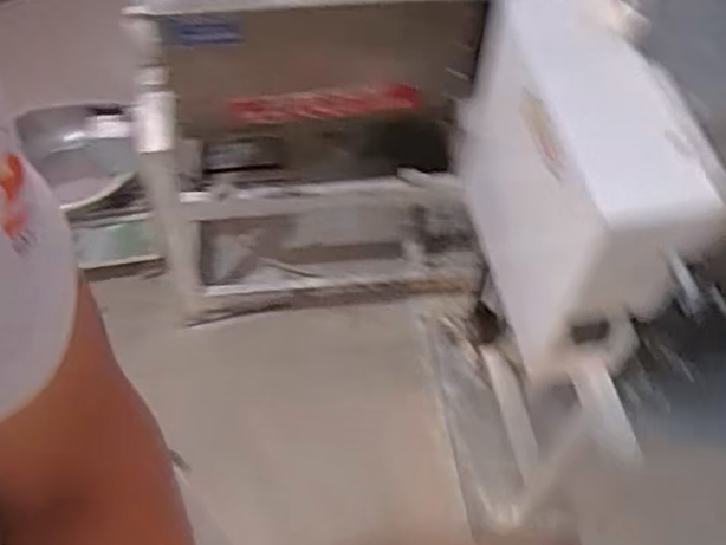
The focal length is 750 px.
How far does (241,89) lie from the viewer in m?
1.332

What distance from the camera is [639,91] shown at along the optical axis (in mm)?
862

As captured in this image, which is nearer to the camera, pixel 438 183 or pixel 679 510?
pixel 679 510

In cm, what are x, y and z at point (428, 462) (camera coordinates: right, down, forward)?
(14.5, 42.2, 163.5)

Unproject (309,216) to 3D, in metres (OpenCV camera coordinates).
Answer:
(-0.138, -0.140, 1.951)

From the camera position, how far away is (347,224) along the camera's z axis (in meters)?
1.964

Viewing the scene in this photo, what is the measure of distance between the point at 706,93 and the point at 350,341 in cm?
100.8

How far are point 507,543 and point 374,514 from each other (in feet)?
0.997

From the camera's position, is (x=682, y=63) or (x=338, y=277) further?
(x=338, y=277)

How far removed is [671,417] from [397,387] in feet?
2.254

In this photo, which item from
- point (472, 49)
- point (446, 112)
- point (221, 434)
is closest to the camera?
point (472, 49)

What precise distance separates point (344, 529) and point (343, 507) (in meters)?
0.047

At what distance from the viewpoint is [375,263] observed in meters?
1.835

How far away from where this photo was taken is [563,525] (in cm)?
147.2

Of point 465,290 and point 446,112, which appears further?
point 465,290

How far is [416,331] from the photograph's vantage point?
182.6 cm

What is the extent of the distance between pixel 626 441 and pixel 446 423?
0.628 metres

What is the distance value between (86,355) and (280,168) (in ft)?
5.856

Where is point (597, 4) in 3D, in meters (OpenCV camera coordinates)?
(0.284, -0.322, 0.934)

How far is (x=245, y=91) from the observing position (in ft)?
4.395

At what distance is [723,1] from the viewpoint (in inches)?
40.55

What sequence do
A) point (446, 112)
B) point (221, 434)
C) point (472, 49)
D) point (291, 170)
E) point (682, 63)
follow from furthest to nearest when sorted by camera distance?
point (291, 170) > point (221, 434) > point (446, 112) > point (472, 49) > point (682, 63)

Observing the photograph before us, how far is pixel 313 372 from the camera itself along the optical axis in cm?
175.6
